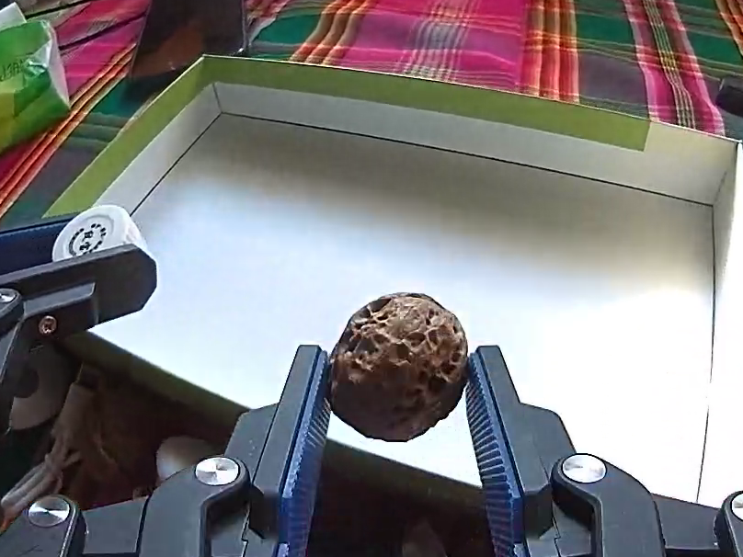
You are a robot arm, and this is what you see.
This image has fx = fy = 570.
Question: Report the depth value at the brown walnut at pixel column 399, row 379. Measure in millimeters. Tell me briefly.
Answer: Approximately 105 millimeters.

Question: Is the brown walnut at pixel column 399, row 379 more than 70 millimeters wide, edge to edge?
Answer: no

